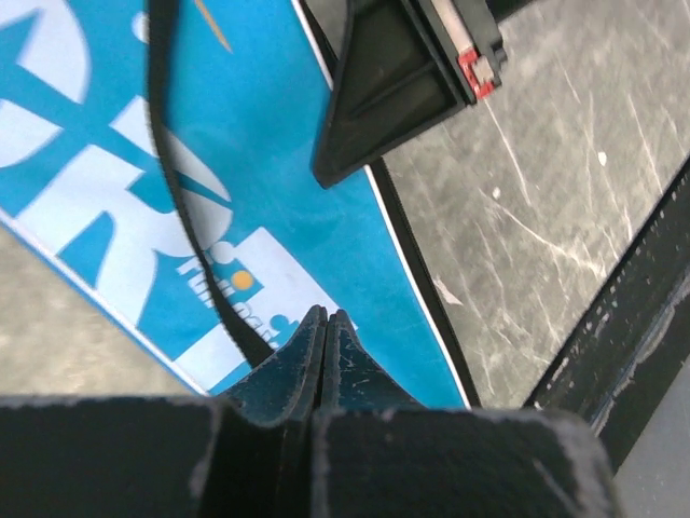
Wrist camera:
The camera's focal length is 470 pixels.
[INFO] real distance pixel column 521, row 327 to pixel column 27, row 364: 13.7 inches.
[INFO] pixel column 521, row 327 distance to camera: 14.8 inches.
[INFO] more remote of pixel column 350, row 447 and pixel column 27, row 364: Pixel column 27, row 364.
